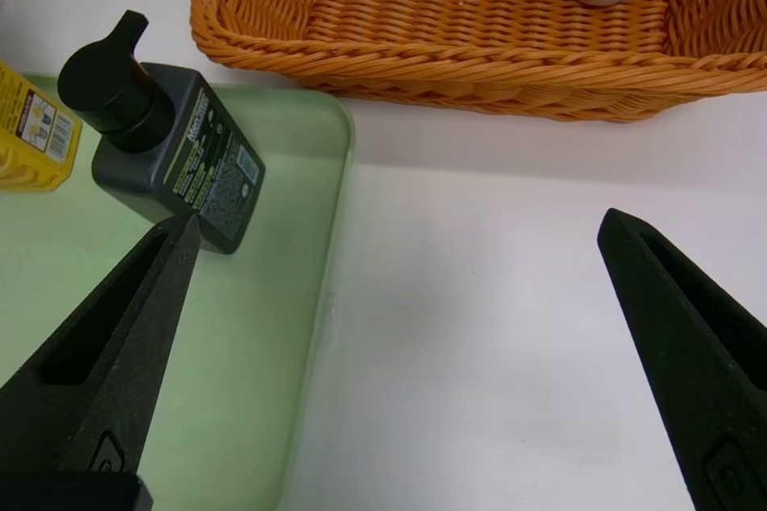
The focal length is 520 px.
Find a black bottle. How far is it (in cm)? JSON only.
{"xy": [175, 162], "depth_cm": 23.3}
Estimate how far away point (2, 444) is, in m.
0.06
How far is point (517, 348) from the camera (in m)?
0.28
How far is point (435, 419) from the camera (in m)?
0.27
